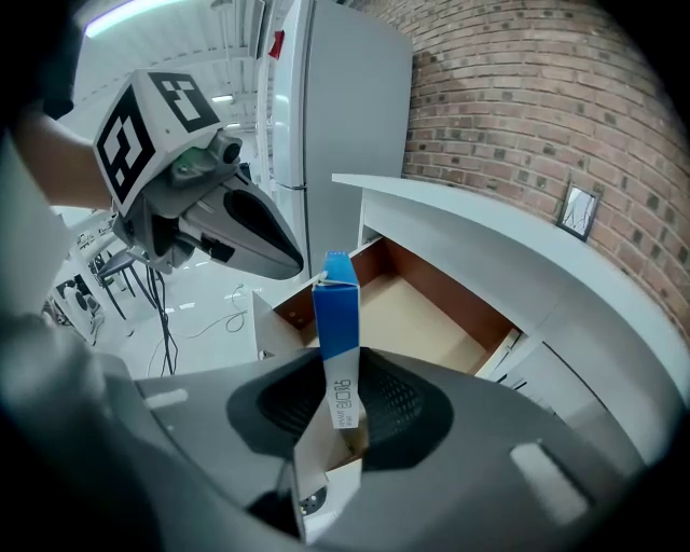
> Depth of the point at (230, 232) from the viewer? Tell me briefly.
Approximately 101 millimetres.
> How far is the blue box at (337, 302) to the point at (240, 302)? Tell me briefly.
1142 millimetres or so.
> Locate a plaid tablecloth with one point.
This photo doesn't show any plaid tablecloth.
